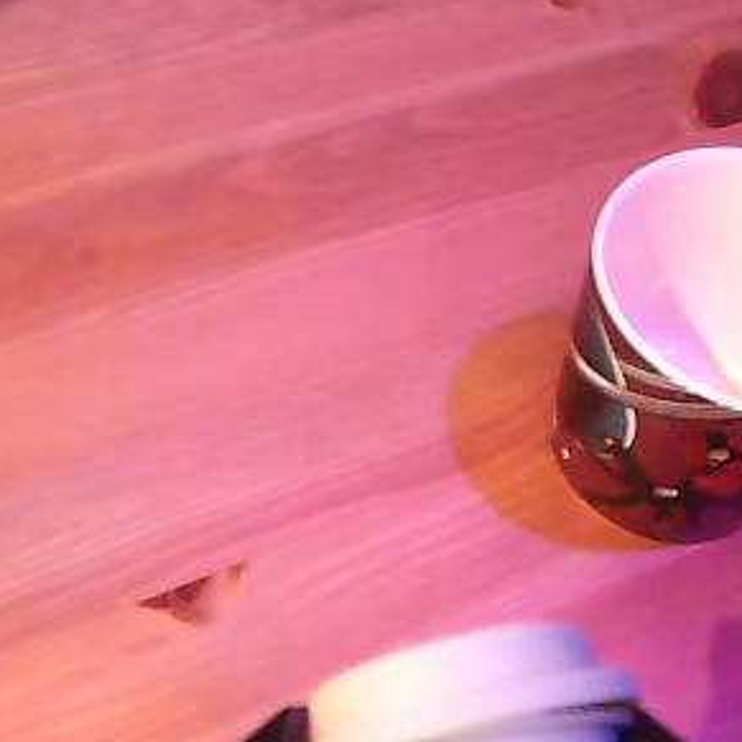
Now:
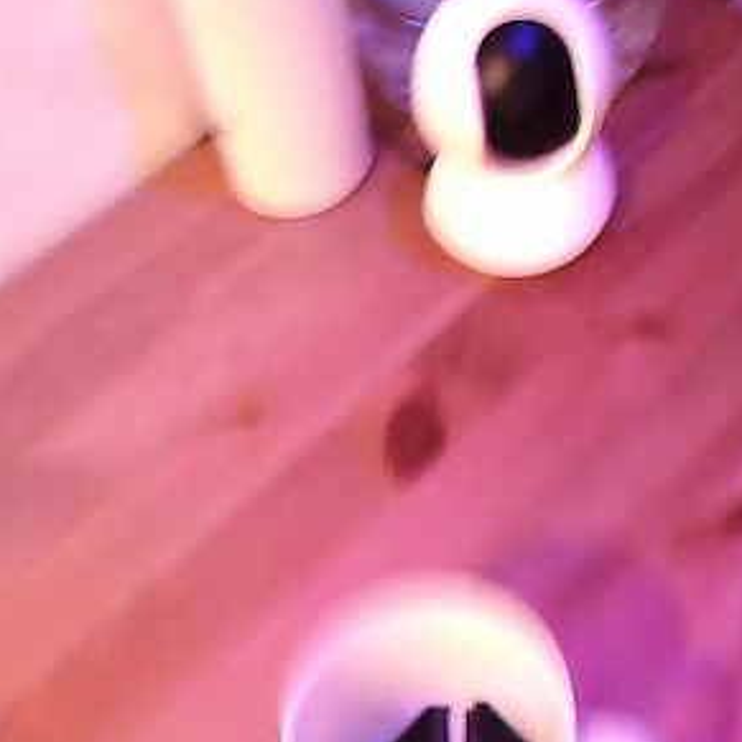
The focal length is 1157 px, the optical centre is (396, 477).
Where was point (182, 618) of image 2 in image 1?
[435, 150]
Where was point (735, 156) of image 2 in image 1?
out of view
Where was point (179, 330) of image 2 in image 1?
out of view
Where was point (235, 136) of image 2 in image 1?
out of view
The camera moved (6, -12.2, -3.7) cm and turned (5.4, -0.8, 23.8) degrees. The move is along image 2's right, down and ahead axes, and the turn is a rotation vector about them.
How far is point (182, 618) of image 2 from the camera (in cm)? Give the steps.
Match in image 1: (435, 150)
Lens distortion: small
Corrected for the turn = (435, 150) rotated by (-5.4, 0.8, -23.8) degrees = (339, 271)
Shift in y = 271 − 618 = -347 px
Pixels from centre = 271 − 477 = -206 px
Depth = (focal length × move down − pixels from centre × move ahead) / shift = (1157 × (-12.2) − (-206) × (-3.7)) / (-347) = (-14115.4 − 762.2) / (-347) = -14877.6 / (-347) = 42.9 cm
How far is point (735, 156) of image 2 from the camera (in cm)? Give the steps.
Match in image 1: out of view, so can't triangulate
Estimated depth ≈ 53.7 cm
